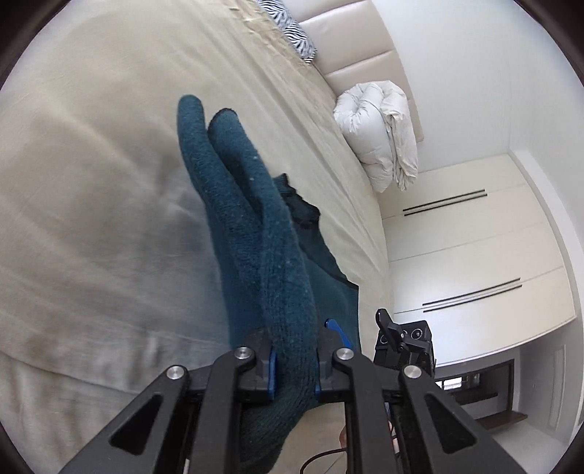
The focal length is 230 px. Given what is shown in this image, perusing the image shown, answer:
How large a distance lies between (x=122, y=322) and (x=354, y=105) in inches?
53.88

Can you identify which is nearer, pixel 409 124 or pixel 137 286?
pixel 137 286

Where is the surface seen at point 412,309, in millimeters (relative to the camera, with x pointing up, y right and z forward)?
(-445, 923, 1510)

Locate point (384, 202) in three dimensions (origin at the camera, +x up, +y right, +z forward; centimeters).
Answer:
(49.3, 90.2, 202.9)

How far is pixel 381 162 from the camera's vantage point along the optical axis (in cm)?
110.4

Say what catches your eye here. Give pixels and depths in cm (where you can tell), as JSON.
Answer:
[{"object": "beige bed sheet", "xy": [109, 145]}, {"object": "folded white duvet", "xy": [379, 131], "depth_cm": 96.1}, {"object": "padded headboard", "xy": [350, 47]}, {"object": "dark teal knit sweater", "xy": [255, 233], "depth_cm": 11.0}, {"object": "zebra-print pillow", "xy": [292, 32]}]

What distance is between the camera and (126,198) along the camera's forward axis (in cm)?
12.2

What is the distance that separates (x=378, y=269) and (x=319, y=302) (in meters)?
0.616

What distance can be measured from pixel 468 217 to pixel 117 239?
2152 millimetres

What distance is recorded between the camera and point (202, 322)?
15.7 cm

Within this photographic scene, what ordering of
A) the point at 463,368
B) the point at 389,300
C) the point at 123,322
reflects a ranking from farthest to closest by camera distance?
the point at 463,368
the point at 389,300
the point at 123,322

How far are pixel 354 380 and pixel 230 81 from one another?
0.382 m

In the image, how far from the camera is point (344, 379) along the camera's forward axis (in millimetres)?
69

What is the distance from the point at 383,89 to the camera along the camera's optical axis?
987 millimetres

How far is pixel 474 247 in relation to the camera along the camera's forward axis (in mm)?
1373

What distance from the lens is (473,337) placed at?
1.128 meters

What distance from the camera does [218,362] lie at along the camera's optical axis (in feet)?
0.233

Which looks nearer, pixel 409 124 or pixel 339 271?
pixel 339 271
